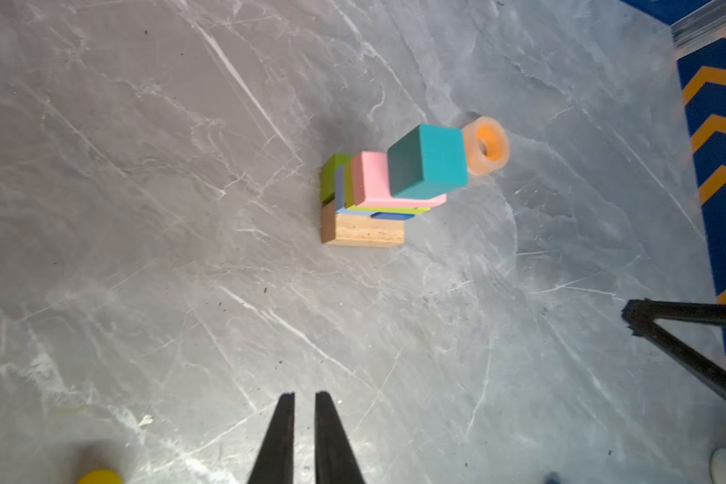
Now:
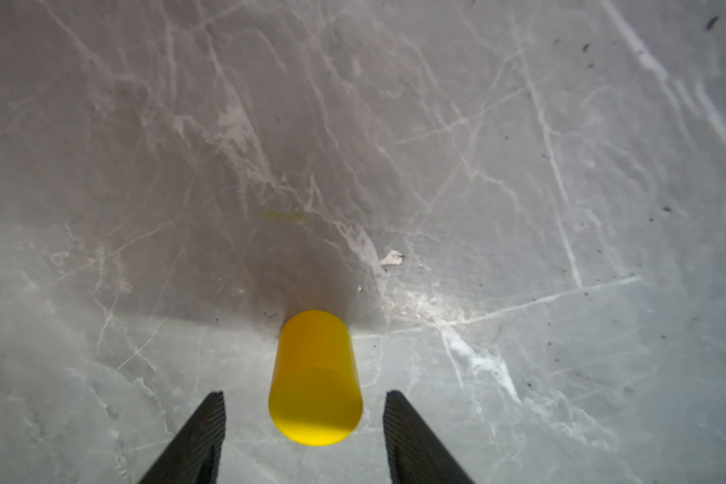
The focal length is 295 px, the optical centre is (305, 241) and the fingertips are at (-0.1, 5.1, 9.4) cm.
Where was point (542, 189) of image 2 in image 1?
[220, 364]
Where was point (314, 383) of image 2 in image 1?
out of view
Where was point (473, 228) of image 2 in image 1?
[190, 391]
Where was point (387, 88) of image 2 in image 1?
[131, 332]
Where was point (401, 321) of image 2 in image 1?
[158, 461]
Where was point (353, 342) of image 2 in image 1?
out of view
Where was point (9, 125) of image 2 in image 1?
out of view
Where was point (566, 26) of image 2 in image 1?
[208, 297]
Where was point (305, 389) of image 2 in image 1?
out of view
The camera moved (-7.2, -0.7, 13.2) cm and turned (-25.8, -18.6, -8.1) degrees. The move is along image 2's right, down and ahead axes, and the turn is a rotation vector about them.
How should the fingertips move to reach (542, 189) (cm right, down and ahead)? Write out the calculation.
In image 1: (220, 364)
Lens distortion: small
Corrected for the turn = (220, 364) rotated by (25.8, 18.6, 8.1) degrees = (316, 217)
Parallax in x = 316 - 542 = -226 px
Pixels from centre = 316 - 305 = 11 px
Depth = (focal length * move right - pixels from centre * move ahead) / parallax = (295 * (-7.2) - 11 * 13.2) / (-226) = (-2124 - 145.2) / (-226) = -2269.2 / (-226) = 10.0 cm
Right of the camera = (x - centre x) * depth / focal length = (542 - 305) * 10.0 / 295 = 8.0 cm
Down from the camera = (y - centre y) * depth / focal length = (189 - 241) * 10.0 / 295 = -1.8 cm
Offset = (right, down, depth) - fingertips = (8.0, -1.8, 10.0) - (-0.1, 5.1, 9.4) = (8.1, -6.9, 0.6) cm
Between the fingers? no
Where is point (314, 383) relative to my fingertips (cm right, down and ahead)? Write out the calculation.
In image 1: out of view, so can't triangulate
Estimated depth ≈ 9.1 cm
Right of the camera ≈ 0.3 cm
Down from the camera ≈ 4.1 cm
Offset = (right, down, depth) - fingertips = (0.3, 4.1, 9.1) - (-0.1, 5.1, 9.4) = (0.4, -1.0, -0.3) cm
Between the fingers? maybe
